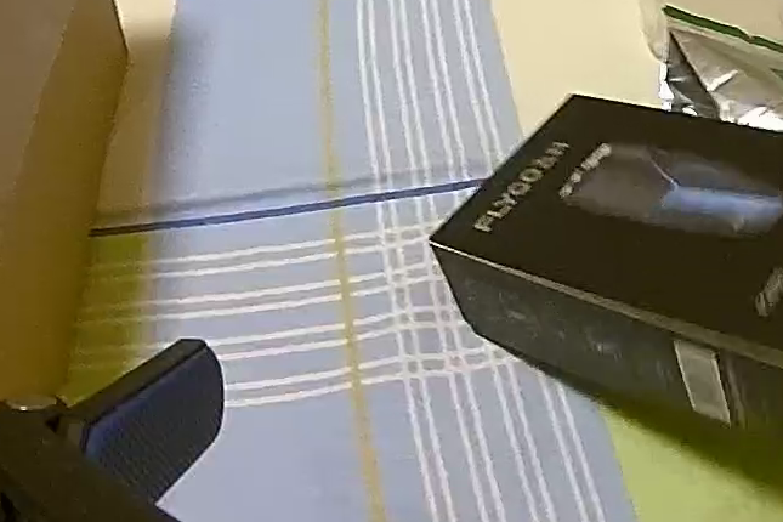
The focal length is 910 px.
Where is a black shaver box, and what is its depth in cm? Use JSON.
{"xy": [656, 256], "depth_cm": 24.7}
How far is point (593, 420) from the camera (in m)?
0.278
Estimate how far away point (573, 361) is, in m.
0.268
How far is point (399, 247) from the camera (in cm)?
31.8
